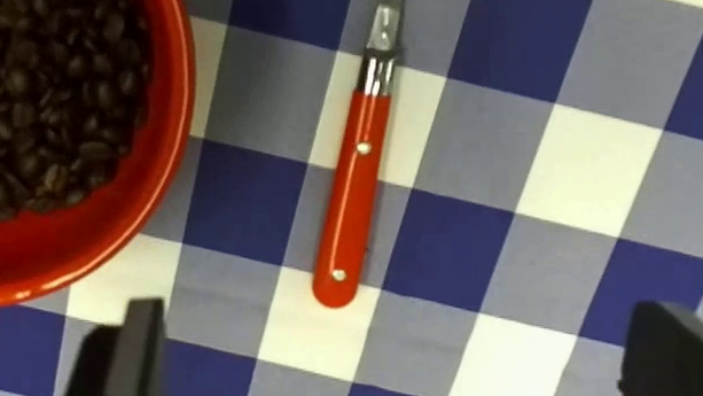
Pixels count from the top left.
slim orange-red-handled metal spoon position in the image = (384, 51)
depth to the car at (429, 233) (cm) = car not found
